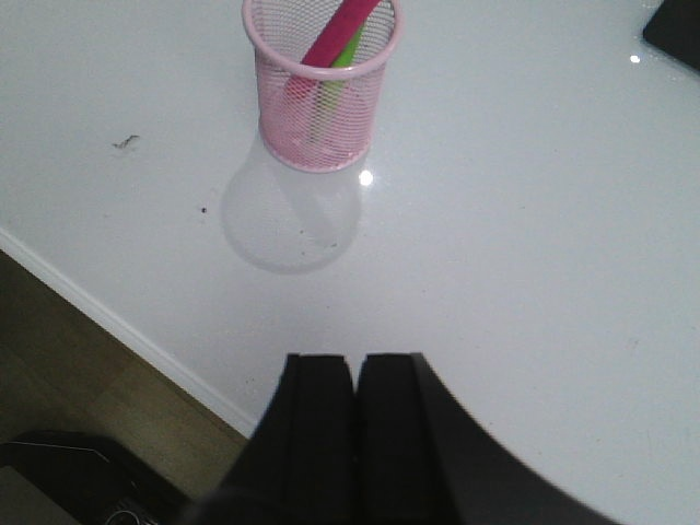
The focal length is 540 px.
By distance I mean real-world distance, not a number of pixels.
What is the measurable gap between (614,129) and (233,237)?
11.68 inches

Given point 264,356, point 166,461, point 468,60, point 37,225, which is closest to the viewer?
point 264,356

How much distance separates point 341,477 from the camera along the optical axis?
79 millimetres

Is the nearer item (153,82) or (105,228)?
(105,228)

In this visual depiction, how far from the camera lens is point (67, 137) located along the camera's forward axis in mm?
367

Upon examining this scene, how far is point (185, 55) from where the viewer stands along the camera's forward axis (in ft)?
1.330

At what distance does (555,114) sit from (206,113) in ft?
0.857

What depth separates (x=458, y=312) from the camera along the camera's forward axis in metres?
0.341

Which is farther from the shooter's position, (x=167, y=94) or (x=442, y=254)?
(x=167, y=94)

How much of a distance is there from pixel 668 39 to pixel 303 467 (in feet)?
1.676

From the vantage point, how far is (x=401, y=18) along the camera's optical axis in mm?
305

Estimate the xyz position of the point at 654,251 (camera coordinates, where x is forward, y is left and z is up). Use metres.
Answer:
(0.373, -0.211, -0.001)

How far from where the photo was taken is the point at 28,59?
39.0 cm

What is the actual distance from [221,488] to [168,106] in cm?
35.3

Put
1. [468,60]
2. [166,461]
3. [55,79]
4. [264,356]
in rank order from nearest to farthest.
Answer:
[264,356] < [55,79] < [468,60] < [166,461]

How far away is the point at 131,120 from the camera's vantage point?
37.7cm

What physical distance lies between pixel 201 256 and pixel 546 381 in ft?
0.739

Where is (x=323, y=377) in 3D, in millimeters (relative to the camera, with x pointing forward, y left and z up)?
(104, 5, -25)

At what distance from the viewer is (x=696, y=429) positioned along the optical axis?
32.3 cm

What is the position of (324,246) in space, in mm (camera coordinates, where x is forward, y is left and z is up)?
(351, 15, 2)

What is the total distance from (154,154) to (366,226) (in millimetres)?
152

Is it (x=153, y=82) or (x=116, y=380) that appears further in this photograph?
(x=116, y=380)

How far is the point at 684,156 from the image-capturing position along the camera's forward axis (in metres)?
0.409
